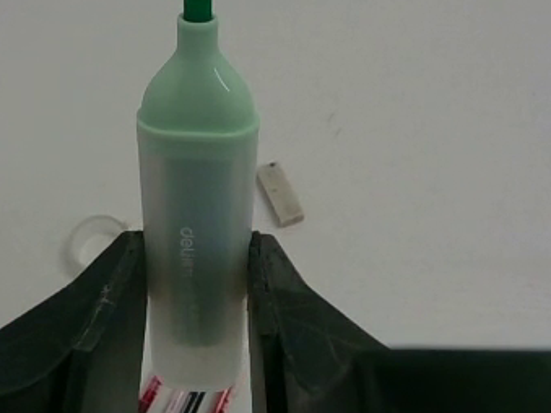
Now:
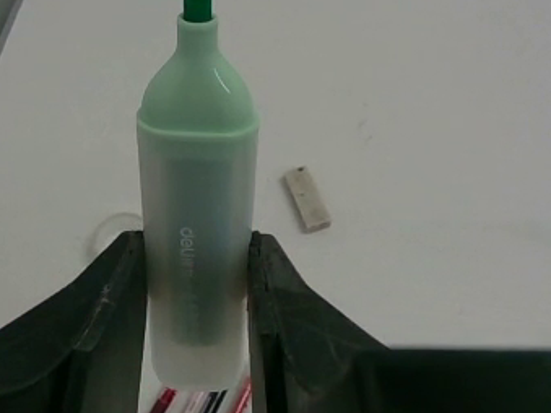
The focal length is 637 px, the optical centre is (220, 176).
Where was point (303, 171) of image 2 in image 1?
[274, 167]
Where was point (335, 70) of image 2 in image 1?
[303, 65]
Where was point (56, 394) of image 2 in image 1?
on the gripper
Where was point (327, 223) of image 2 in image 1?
[300, 217]
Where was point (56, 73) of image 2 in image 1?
[24, 79]
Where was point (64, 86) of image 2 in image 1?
[33, 92]
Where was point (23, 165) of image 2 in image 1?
out of view
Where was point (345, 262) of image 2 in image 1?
[319, 255]
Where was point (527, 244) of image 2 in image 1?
[496, 229]
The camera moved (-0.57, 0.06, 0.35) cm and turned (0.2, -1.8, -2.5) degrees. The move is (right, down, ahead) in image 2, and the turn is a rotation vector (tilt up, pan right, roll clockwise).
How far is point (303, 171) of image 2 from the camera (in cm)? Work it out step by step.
In image 1: (274, 167)
Lens distortion: small
Corrected for the turn = (274, 167) rotated by (-0.2, 1.8, 2.5) degrees = (295, 172)
Parallax in x = 295 - 303 = -8 px, too small to triangulate
Depth by eye: about 51.1 cm
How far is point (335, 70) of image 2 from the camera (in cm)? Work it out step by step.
In image 1: (303, 65)
Lens distortion: small
Corrected for the turn = (303, 65) rotated by (-0.2, 1.8, 2.5) degrees = (328, 71)
Parallax in x = 328 - 335 = -7 px, too small to triangulate
Depth by eye: about 57.6 cm
